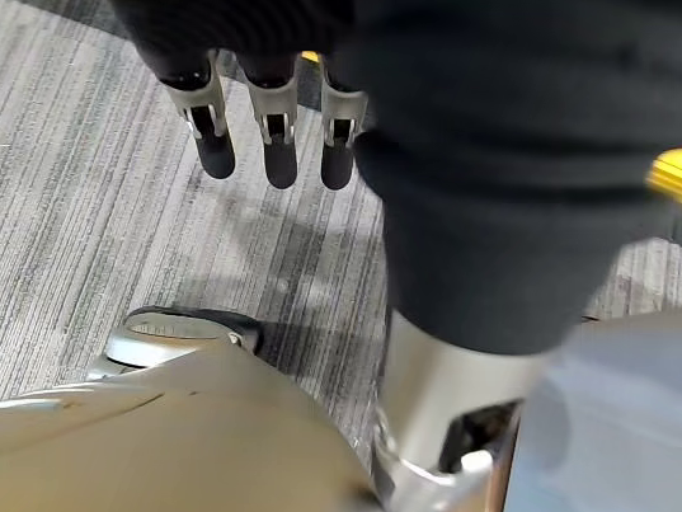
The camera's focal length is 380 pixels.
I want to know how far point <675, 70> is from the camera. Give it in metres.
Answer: Approx. 0.051 metres
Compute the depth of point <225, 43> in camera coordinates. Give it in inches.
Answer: Approx. 3.2 inches
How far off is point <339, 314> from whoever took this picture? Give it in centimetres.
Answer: Approx. 58.3 centimetres
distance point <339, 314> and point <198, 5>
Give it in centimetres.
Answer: Approx. 52.6 centimetres
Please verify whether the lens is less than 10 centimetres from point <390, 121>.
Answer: Yep
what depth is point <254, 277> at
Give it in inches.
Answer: Approx. 22.4 inches
